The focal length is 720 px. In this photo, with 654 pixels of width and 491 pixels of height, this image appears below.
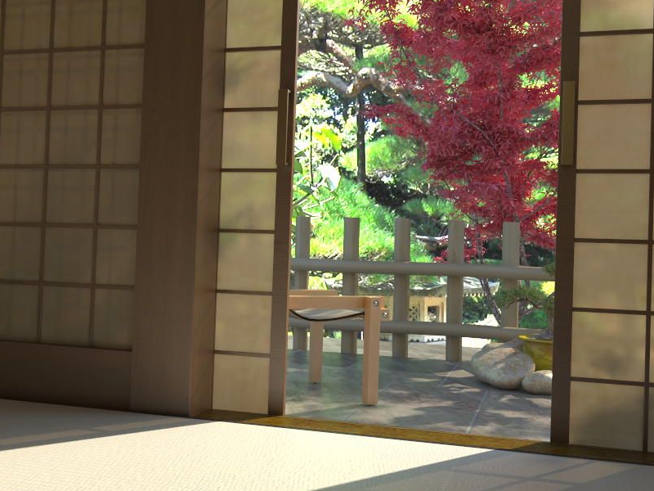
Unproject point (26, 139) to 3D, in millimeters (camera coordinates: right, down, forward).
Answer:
(-1297, -458, 3174)

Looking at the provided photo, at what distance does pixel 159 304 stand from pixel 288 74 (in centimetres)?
105

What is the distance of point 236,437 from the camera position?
2510 millimetres

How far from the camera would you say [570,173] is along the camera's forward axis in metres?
2.60

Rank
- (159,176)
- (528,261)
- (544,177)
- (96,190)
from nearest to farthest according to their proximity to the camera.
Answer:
(159,176) < (96,190) < (544,177) < (528,261)

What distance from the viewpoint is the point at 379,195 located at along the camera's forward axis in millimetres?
8908

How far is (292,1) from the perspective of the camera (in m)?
2.93

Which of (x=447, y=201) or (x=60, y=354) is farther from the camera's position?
(x=447, y=201)

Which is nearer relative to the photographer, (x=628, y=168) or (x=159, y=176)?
(x=628, y=168)

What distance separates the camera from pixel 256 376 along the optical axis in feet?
9.70

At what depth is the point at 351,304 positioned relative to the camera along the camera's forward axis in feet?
11.9

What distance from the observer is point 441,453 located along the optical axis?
93.2 inches

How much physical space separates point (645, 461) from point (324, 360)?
291 cm

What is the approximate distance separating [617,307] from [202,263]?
5.15 feet

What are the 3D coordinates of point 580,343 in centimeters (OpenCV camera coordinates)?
(91, 35, 259)

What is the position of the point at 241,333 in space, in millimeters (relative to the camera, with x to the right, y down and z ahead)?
(-348, 359, 2978)

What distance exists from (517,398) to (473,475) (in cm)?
186

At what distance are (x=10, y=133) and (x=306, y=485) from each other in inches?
83.3

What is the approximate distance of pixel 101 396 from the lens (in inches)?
117

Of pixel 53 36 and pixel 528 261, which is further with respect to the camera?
pixel 528 261

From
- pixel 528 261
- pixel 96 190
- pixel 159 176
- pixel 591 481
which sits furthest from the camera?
pixel 528 261

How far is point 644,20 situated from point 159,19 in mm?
1834

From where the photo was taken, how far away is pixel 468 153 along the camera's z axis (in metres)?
5.64
